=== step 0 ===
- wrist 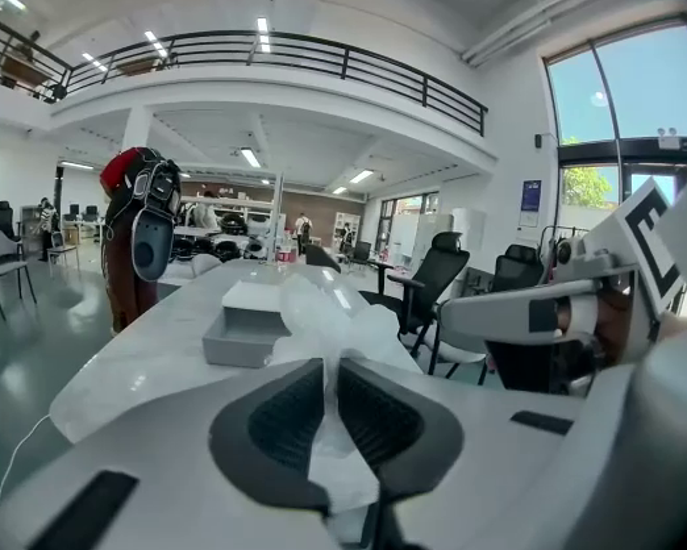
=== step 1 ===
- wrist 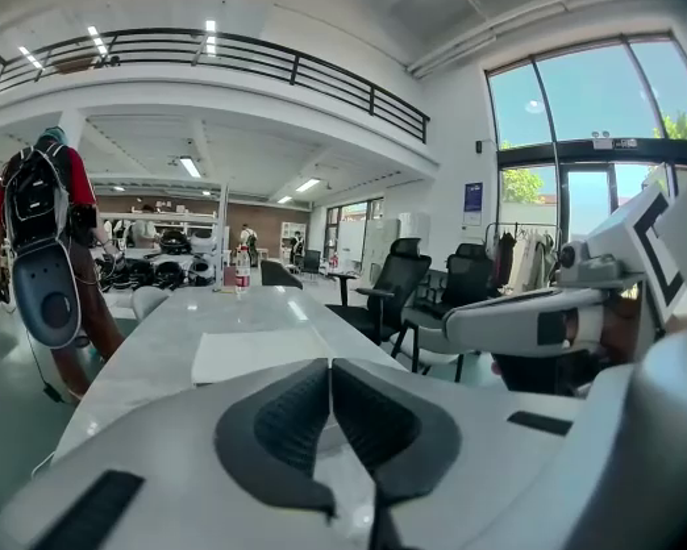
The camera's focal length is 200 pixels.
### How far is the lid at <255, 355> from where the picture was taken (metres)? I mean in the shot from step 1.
0.33

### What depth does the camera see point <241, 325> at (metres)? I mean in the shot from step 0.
0.42

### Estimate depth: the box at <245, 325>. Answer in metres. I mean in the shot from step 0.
0.42

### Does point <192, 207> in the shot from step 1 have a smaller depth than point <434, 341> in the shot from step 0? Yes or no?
No.

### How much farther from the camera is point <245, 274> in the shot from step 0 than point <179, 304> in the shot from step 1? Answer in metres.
0.23

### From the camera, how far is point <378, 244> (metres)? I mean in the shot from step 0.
5.51

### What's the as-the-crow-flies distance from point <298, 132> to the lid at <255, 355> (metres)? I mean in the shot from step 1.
2.68

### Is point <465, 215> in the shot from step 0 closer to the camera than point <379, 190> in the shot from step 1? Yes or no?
Yes.

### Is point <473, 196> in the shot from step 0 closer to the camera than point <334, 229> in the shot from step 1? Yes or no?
Yes.

